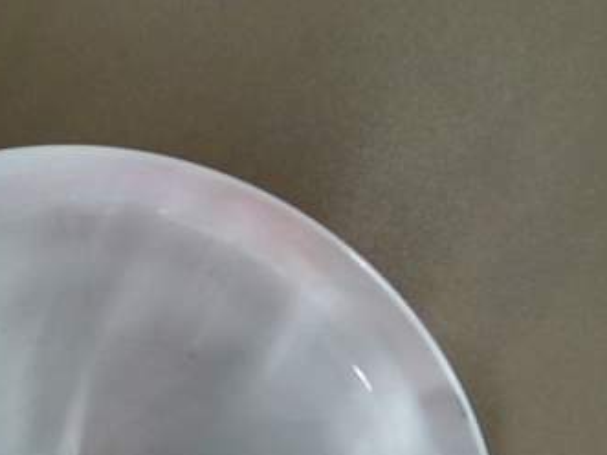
Let me know the depth of the spot at pixel (402, 133). Use meters. Roughly is fine. Format: JSON

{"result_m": 0.17}

How far into the scene is the spot at pixel (248, 378), counting from the camera? Use meters. Roughly is fine. Format: JSON

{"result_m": 0.16}

Tell me how far into the scene the spot at pixel (393, 144) sits, measured from the camera. Use meters. Roughly is fine. Format: JSON

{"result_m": 0.17}

what is distance of the spot at pixel (422, 347) to the camera
Use meters. Roughly is fine. Format: JSON

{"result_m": 0.15}

Give me the depth of the spot at pixel (424, 173). Use meters. Roughly is fine. Format: JSON

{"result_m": 0.17}

